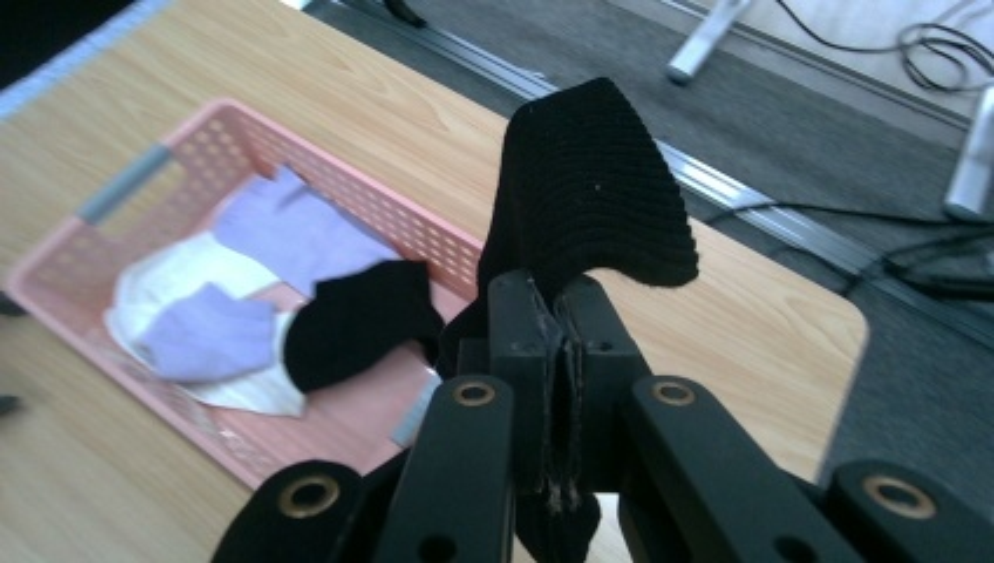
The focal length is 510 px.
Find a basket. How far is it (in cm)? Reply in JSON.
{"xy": [228, 146], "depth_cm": 44.5}
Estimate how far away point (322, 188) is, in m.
0.45
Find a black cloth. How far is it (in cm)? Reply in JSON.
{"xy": [371, 310], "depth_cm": 39.9}
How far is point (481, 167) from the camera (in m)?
0.50
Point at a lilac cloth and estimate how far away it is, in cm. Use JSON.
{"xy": [277, 224], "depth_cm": 45.3}
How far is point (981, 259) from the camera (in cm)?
118.8
